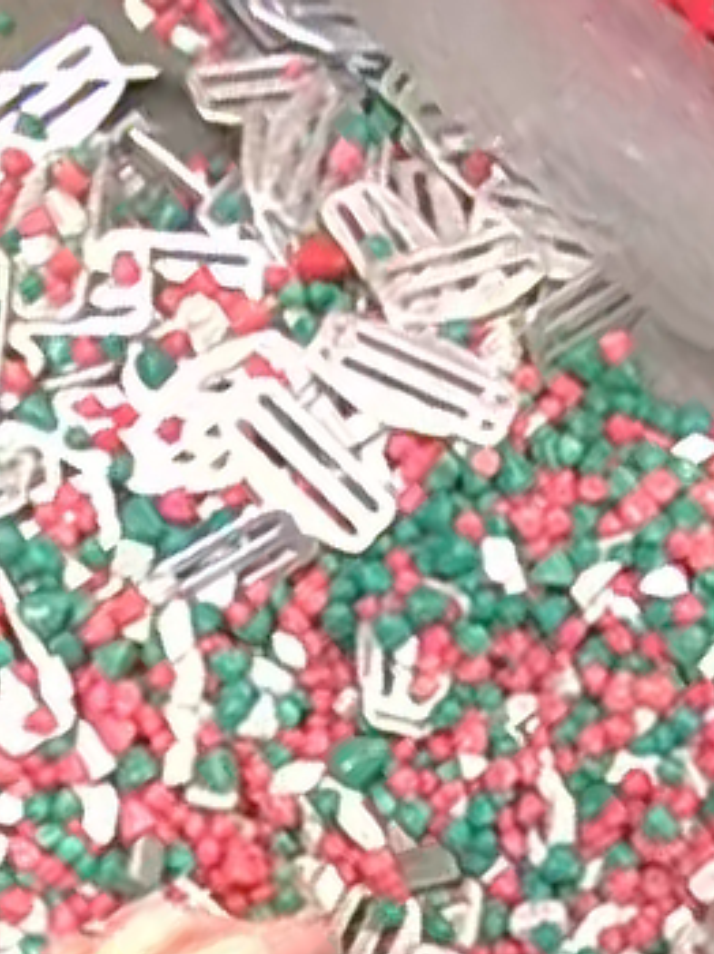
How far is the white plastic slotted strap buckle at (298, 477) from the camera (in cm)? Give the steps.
Endpoints: (229, 393), (379, 537)
Physical span ≈ 6.3 cm
Span in pixels = √((379 - 229)² + (537 - 393)²) = 208 px
Focal length ≈ 1600 px
Depth = focal length × physical span / span in pixels = 1600 × 6.3 / 208 = 48.5 cm
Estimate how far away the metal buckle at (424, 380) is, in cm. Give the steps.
Endpoints: (304, 351), (516, 416)
Physical span ≈ 6.8 cm
Span in pixels = √((516 - 304)² + (416 - 351)²) = 222 px
Depth = focal length × physical span / span in pixels = 1600 × 6.8 / 222 = 49.0 cm
